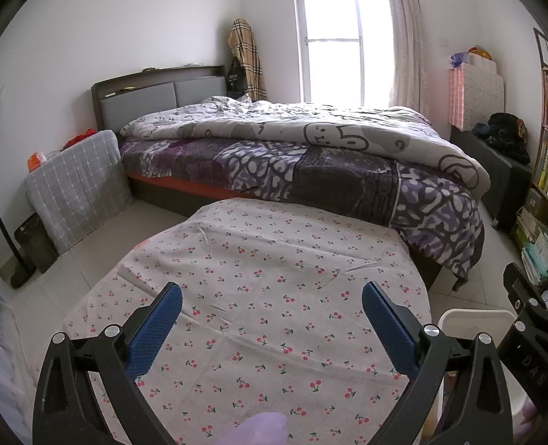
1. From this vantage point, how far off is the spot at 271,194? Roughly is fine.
Roughly 63 cm.
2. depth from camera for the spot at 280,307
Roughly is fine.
Roughly 32 cm.
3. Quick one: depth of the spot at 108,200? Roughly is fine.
Roughly 106 cm.
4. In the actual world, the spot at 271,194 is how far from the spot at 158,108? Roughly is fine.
Roughly 156 cm.
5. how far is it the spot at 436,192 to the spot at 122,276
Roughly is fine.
Roughly 72 cm.
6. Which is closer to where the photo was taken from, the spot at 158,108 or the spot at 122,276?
The spot at 122,276.
